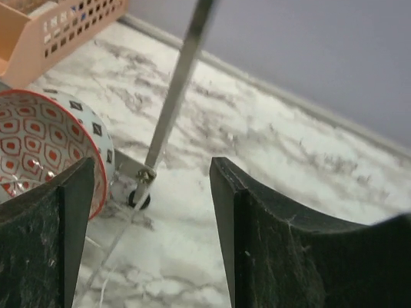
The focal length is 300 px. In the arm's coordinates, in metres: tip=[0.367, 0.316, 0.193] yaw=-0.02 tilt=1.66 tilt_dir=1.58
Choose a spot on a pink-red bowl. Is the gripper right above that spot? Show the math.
Pink-red bowl: at (34, 147)
Going straight down, the gripper lands at: (113, 280)
Error right in the picture ~ -0.084 m
Error up in the picture ~ 0.078 m
Picture right, in the arm's axes = (cos(yaw), sin(yaw)) = (cos(-0.02), sin(-0.02)) = (1.000, -0.020)
Picture up, in the arm's axes = (-sin(yaw), cos(yaw)) = (0.020, 1.000)
Move = error right * picture right + error up * picture up = -0.084 * (1.000, -0.020) + 0.078 * (0.020, 1.000) = (-0.082, 0.080) m
Goal = tip + move = (0.367, 0.316) + (-0.082, 0.080) = (0.285, 0.396) m
Length of the move = sqrt((-0.082)**2 + 0.080**2) = 0.115 m
Lined up (within 0.02 m)? 0.115 >= 0.02, so no
